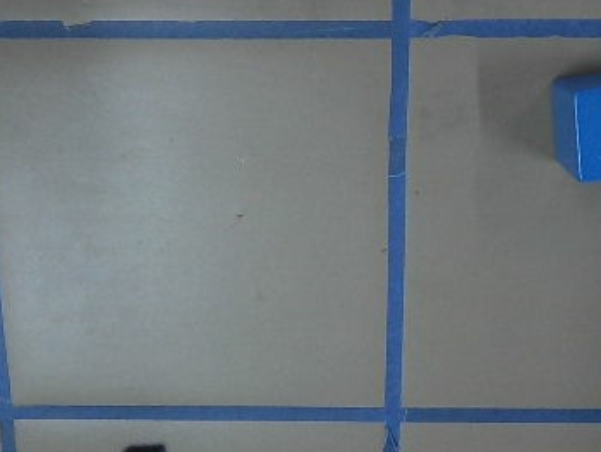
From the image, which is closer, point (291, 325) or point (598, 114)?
point (598, 114)

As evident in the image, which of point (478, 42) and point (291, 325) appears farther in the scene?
point (291, 325)

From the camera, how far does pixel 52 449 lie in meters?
0.535

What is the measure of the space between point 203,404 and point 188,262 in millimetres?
95

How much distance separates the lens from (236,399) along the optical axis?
516 millimetres

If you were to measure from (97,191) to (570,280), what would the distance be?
0.289 m

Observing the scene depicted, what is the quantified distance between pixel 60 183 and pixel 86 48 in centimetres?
8.2

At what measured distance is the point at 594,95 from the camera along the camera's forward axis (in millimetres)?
398

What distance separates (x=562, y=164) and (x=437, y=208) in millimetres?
77

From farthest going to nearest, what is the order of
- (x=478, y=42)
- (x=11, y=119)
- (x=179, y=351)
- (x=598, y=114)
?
(x=179, y=351) > (x=11, y=119) > (x=478, y=42) > (x=598, y=114)

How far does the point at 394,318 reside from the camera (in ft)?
1.616

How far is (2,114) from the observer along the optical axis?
0.472 metres

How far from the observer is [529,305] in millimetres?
484

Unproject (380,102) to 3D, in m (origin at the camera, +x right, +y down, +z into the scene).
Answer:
(0.046, -0.071, 0.455)

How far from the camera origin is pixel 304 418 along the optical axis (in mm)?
517

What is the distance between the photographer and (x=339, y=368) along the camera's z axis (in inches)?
19.89

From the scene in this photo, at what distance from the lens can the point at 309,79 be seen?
0.454m

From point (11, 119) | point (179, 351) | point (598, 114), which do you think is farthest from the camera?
point (179, 351)

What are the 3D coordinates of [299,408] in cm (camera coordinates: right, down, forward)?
(0.0, 11.5, 51.5)

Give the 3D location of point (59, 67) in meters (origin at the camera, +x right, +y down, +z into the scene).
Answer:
(-0.138, -0.091, 0.462)

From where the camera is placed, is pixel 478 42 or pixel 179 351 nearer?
pixel 478 42

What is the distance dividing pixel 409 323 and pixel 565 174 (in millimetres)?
130

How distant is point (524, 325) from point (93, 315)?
0.870 ft
